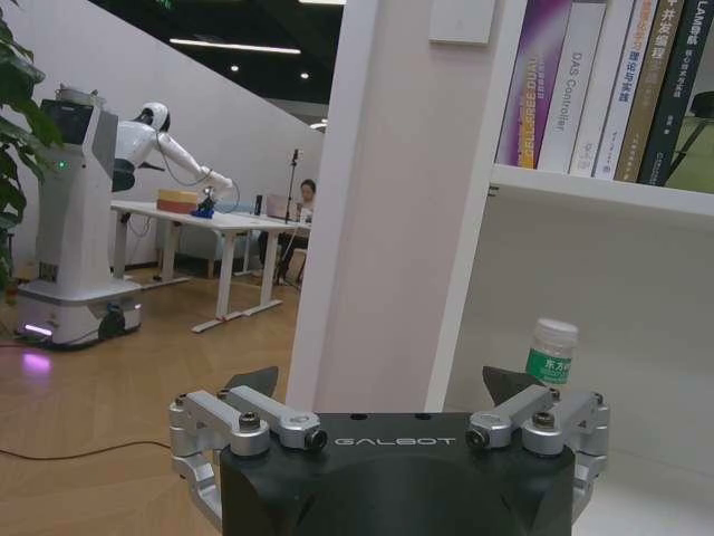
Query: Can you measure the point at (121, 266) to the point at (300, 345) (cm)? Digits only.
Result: 313.1
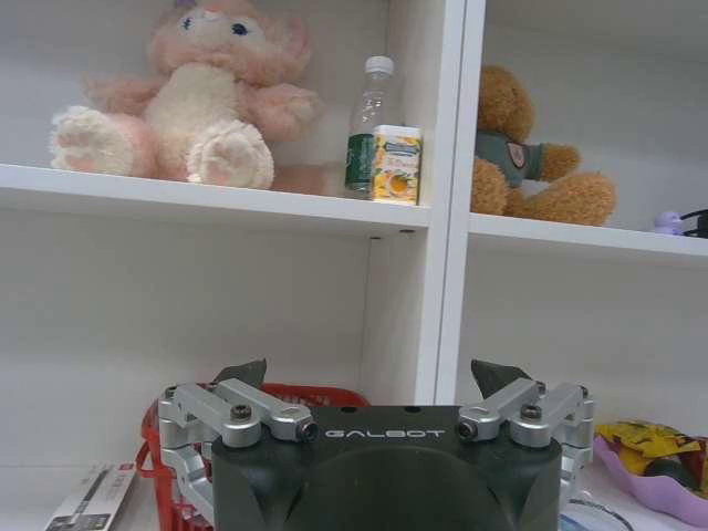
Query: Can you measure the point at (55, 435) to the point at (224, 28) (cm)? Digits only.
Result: 54.2
